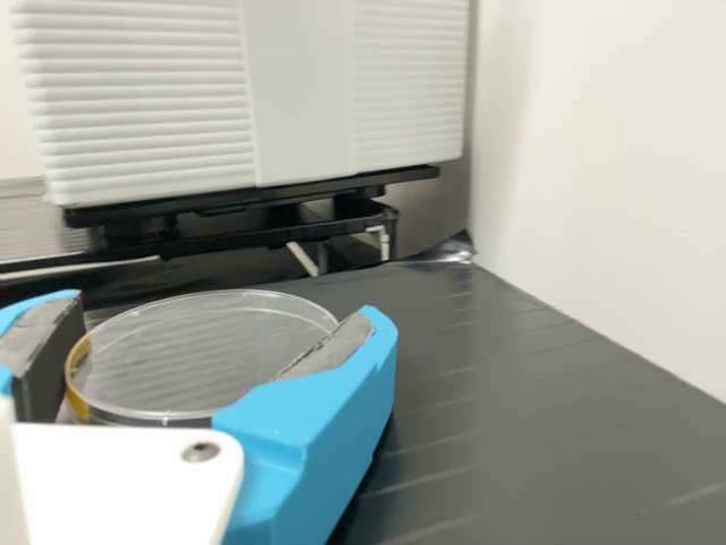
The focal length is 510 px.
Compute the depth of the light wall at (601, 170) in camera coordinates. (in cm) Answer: approx. 26.0 cm
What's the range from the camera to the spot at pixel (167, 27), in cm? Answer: approx. 30.2 cm
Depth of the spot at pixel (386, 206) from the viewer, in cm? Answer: approx. 45.6 cm
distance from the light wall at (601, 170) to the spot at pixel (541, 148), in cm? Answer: approx. 5.2 cm
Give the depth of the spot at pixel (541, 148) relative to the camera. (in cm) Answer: approx. 30.4 cm
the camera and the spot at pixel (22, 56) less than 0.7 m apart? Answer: yes
